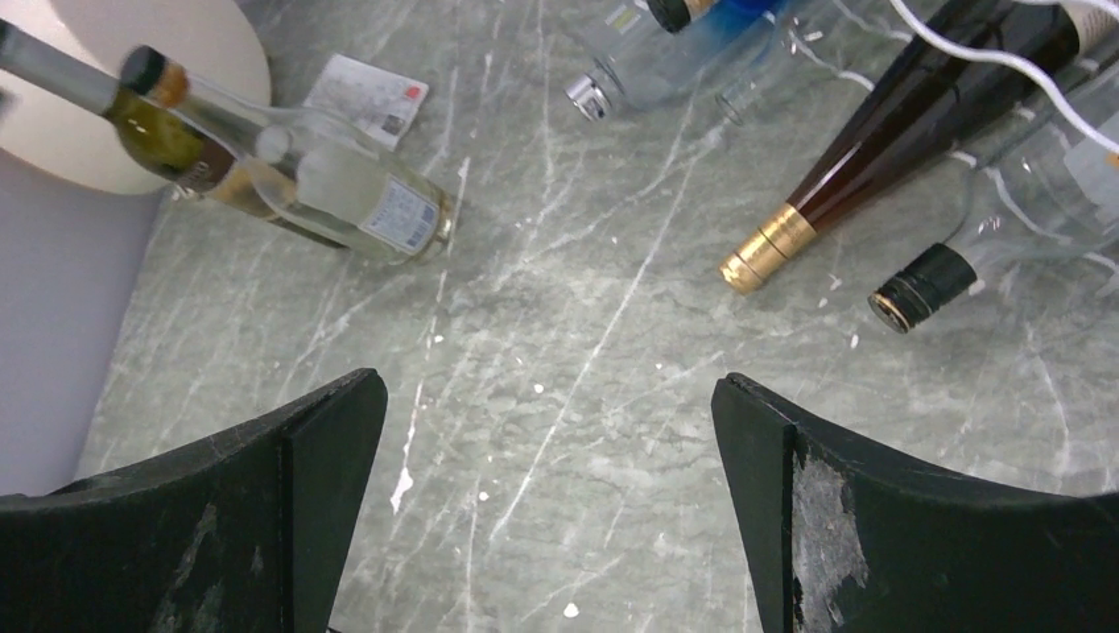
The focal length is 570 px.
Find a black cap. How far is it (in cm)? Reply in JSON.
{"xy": [934, 280], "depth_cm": 30.1}
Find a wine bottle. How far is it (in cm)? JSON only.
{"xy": [942, 95], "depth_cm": 32.4}
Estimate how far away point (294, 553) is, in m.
0.102
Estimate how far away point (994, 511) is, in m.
0.052
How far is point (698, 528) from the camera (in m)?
0.374
